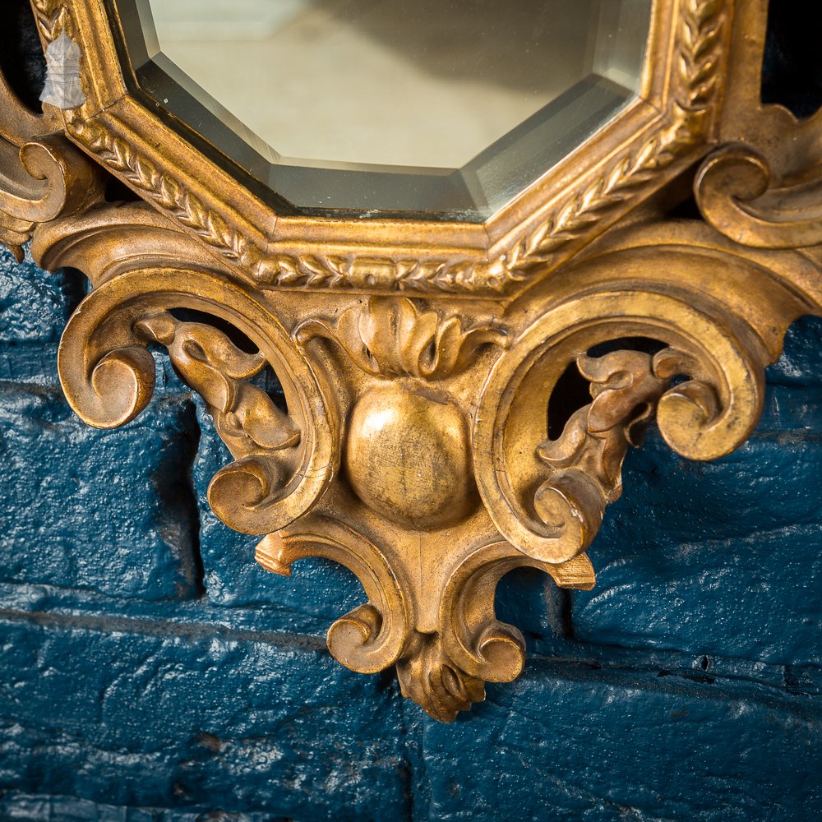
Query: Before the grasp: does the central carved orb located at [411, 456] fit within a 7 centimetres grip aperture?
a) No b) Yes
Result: b
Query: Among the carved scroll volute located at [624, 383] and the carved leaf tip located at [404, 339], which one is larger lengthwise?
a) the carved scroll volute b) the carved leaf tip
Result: a
